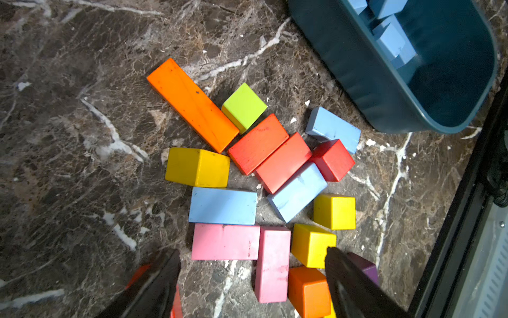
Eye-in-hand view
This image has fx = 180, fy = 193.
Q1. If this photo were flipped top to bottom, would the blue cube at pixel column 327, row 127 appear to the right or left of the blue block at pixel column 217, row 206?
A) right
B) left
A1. A

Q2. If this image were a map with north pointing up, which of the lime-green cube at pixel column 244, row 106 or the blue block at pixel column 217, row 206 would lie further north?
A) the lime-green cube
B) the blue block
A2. A

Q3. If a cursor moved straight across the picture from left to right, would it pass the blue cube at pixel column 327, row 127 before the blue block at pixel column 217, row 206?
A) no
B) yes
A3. A

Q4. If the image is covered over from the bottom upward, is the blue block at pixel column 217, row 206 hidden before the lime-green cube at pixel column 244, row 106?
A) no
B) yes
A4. B

